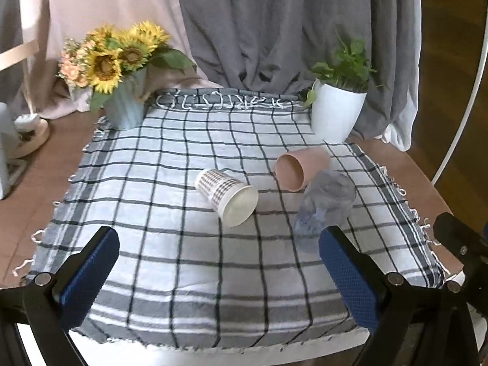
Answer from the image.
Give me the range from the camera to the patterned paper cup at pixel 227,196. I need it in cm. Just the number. 35.5
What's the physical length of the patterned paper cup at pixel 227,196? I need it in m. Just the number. 0.104
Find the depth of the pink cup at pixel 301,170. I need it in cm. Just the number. 45.2
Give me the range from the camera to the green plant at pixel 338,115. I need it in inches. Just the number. 21.3
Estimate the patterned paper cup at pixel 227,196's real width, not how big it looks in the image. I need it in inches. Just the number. 2.4
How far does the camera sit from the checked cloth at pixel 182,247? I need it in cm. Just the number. 34.8
